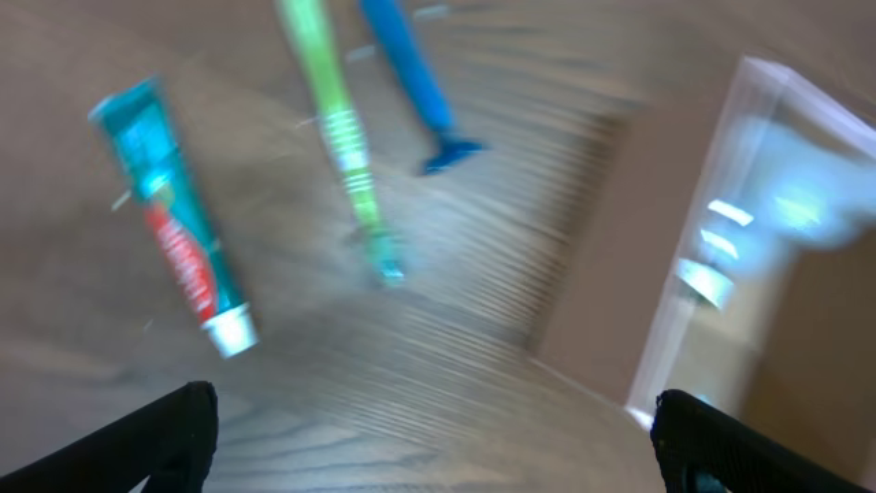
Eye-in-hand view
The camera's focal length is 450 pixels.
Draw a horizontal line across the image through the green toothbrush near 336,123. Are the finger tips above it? No.
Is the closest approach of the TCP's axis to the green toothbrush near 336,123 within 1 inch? No.
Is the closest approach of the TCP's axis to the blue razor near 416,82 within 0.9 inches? No.
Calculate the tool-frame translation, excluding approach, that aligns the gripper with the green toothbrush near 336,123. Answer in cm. Shift 6.2 centimetres left and 2.2 centimetres up.
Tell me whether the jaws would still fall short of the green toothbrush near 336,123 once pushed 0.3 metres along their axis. No.
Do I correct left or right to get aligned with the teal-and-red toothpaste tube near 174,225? It's left for the teal-and-red toothpaste tube near 174,225.
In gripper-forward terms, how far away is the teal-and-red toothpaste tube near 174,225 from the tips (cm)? Around 13.7 centimetres forward.
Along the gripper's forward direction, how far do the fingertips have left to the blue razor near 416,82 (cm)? 22.3 centimetres or so.
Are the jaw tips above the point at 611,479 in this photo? Yes.
